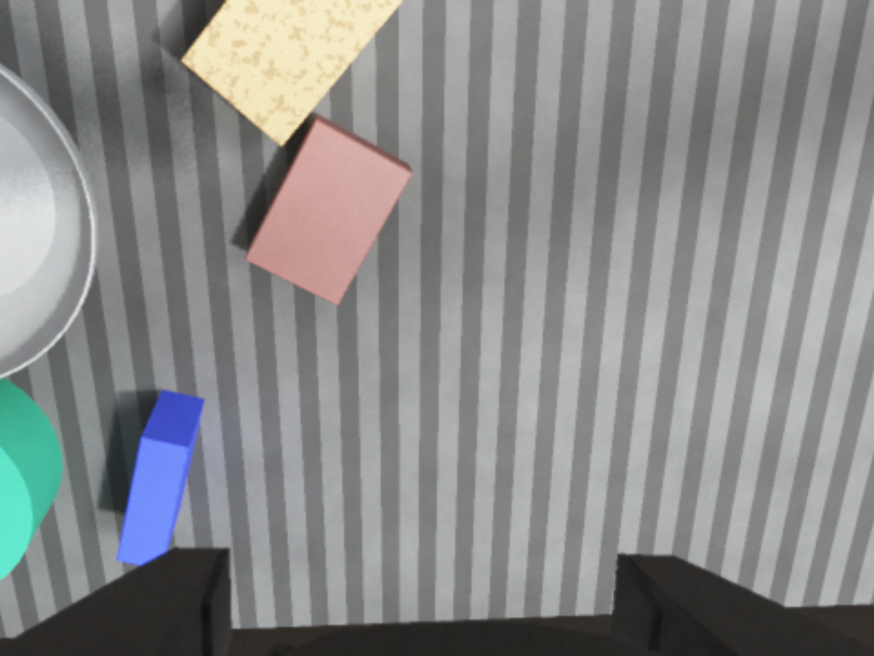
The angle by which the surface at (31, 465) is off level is 90°.
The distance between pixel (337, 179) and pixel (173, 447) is 14.8 centimetres.
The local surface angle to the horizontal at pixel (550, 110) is 0°.
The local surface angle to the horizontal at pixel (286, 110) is 0°.
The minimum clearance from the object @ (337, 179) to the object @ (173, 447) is 8.8 centimetres.
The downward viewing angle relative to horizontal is 67°.
